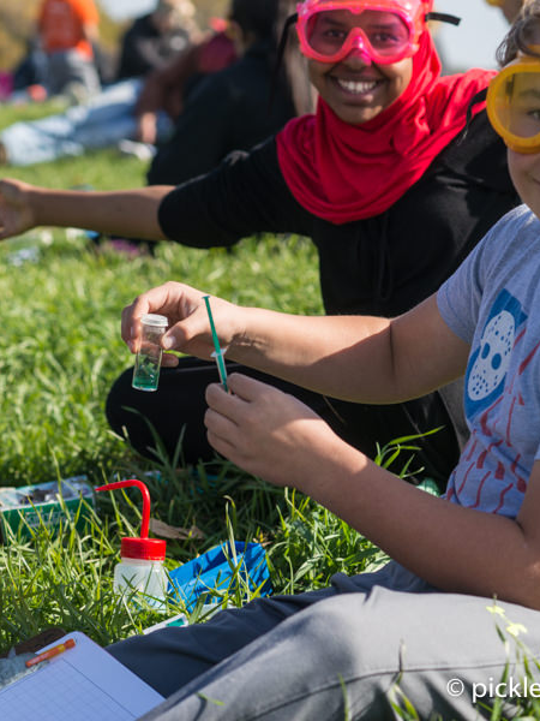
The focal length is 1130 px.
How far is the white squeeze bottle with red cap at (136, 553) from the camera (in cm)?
253.6
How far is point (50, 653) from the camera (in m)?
2.09
